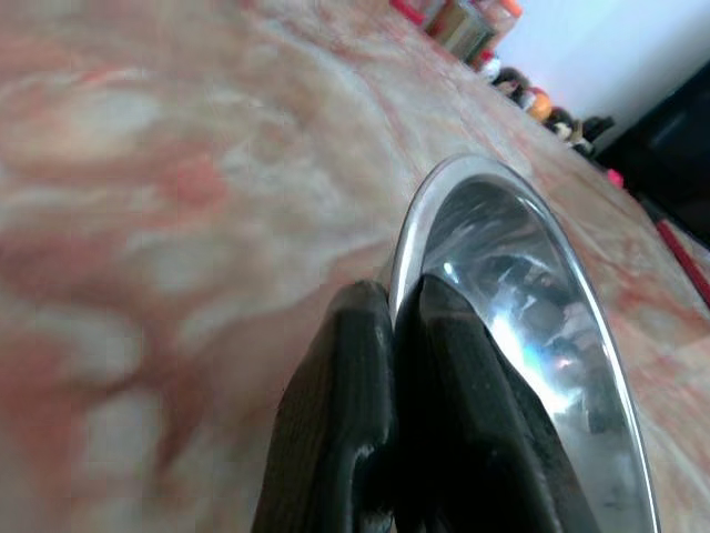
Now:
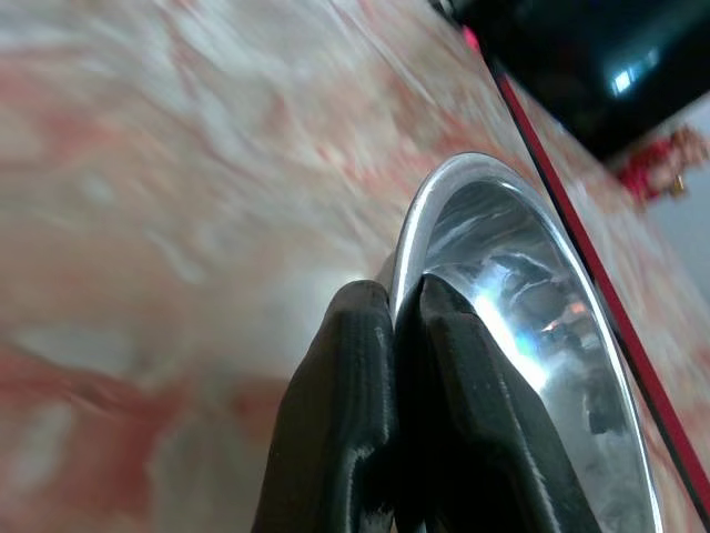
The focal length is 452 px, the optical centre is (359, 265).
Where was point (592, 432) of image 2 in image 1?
moved
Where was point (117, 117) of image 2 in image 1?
hidden
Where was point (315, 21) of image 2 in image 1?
hidden
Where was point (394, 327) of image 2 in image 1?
on the gripper
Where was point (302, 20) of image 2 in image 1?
hidden
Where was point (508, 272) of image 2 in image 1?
moved
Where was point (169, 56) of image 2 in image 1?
hidden
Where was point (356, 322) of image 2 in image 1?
on the gripper
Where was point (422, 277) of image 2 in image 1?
on the gripper
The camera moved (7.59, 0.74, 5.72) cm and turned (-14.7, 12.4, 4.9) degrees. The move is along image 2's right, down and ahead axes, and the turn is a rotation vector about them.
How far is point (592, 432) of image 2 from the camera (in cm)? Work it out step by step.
In image 1: it moved, so can't triangulate
Depth by eye ≈ 19.3 cm
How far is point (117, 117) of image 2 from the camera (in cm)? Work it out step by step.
In image 1: hidden, so can't triangulate
Depth by eye ≈ 20.6 cm
